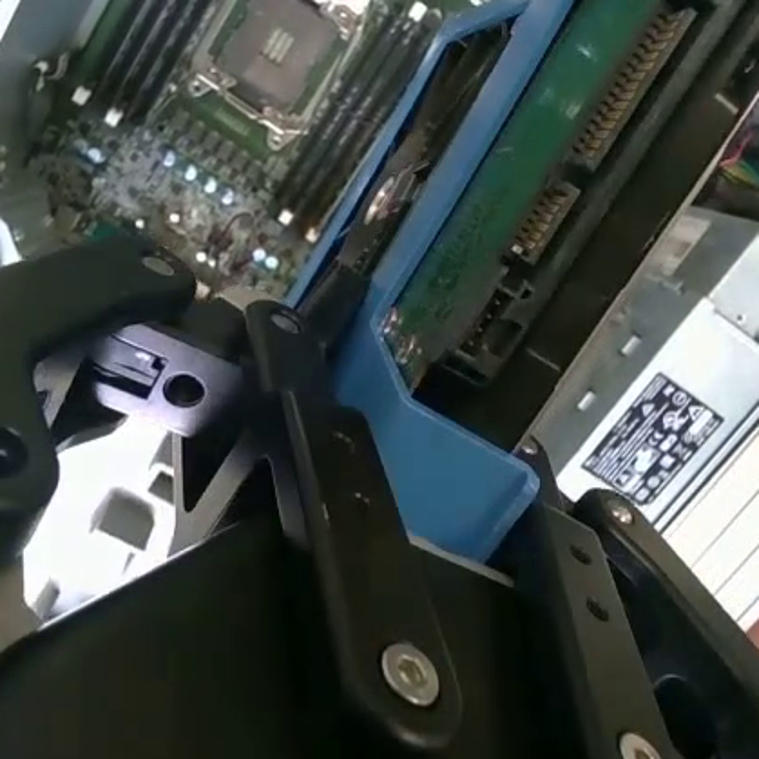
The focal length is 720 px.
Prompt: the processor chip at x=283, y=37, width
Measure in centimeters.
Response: 6.0 centimetres.

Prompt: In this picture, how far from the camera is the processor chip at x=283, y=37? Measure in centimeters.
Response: 43.2 centimetres.

